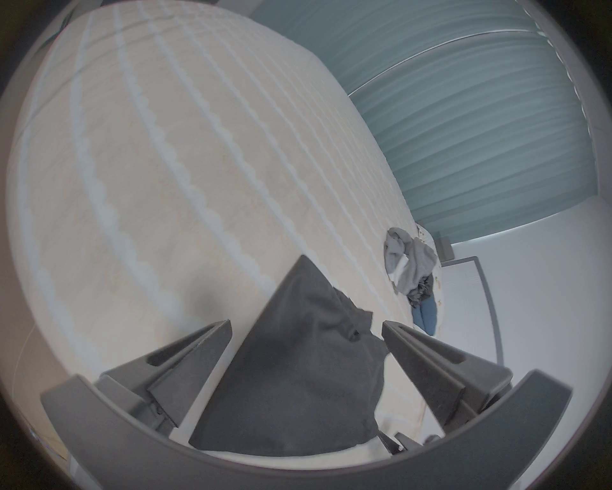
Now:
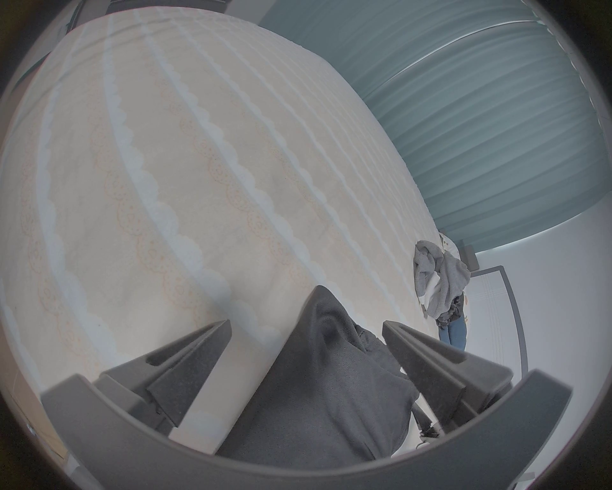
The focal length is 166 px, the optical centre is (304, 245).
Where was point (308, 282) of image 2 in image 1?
[294, 248]
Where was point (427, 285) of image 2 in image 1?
[396, 265]
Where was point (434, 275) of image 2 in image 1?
[403, 256]
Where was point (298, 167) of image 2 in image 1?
[286, 163]
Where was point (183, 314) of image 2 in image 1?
[210, 260]
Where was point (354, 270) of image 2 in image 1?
[329, 243]
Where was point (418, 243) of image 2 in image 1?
[390, 229]
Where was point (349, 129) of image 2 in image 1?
[332, 128]
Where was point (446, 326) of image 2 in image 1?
[417, 305]
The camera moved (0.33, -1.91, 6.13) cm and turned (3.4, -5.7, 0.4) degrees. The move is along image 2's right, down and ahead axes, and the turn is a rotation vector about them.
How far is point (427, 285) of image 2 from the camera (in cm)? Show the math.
Same point in image 1: (396, 265)
Lens distortion: too large to triangulate
Depth by eye ≈ 36.0 cm
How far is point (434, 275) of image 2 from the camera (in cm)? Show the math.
Same point in image 1: (403, 256)
Lens distortion: too large to triangulate
Depth by eye ≈ 36.3 cm
